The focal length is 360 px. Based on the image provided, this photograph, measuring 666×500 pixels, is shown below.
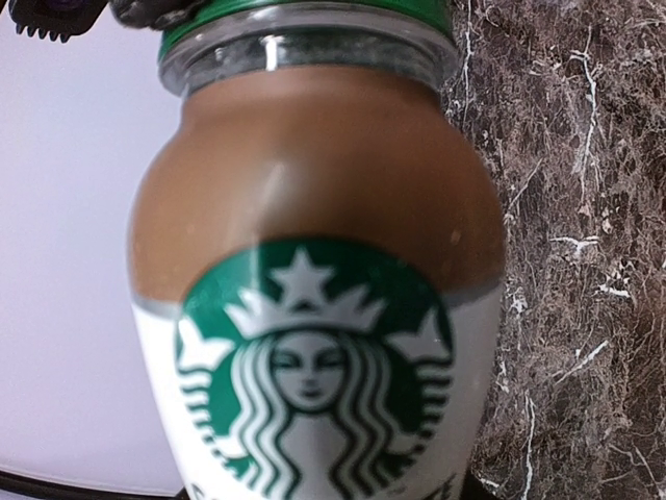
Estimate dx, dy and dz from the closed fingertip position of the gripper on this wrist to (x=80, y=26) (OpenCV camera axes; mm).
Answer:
(-96, -140, 3)

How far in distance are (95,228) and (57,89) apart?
10.68 inches

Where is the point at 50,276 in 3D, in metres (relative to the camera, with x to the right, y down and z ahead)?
(-0.457, 0.042, 0.473)

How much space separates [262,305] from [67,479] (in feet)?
2.51

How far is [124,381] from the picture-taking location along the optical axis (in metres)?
0.51

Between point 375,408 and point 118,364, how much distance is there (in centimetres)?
60.6

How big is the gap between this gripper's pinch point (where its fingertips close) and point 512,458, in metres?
0.44

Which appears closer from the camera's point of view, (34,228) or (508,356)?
(508,356)

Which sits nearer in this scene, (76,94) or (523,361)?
(523,361)

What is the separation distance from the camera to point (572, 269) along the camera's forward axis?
0.34 metres

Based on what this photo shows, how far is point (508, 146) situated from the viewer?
454 mm

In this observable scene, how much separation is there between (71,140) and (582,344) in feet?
2.61

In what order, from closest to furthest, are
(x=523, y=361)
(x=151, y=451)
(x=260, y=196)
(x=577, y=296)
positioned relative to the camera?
(x=260, y=196)
(x=577, y=296)
(x=523, y=361)
(x=151, y=451)

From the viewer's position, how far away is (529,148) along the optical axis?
41.6 centimetres

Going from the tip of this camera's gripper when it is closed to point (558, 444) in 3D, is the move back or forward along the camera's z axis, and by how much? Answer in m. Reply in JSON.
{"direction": "forward", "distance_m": 0.224}

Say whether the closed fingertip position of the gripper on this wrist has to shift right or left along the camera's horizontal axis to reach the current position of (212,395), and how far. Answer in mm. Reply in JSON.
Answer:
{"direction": "left", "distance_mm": 19}

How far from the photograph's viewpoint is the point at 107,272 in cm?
51.1

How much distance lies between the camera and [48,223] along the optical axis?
472 mm

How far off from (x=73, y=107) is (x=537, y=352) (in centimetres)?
80.4

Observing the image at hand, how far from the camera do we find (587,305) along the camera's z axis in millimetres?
319

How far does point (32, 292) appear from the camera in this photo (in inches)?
18.10

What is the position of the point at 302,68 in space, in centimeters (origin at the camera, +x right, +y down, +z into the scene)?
(-0.3, -2.8, 4.9)

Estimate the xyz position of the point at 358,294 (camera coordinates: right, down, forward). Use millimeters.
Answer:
(4, 6, 46)

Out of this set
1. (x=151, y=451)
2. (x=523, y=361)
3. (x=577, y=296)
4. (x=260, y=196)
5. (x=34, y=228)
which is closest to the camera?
(x=260, y=196)

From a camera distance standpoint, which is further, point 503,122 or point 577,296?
point 503,122

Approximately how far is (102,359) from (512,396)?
24.87 inches

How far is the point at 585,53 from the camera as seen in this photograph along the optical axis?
0.31 meters
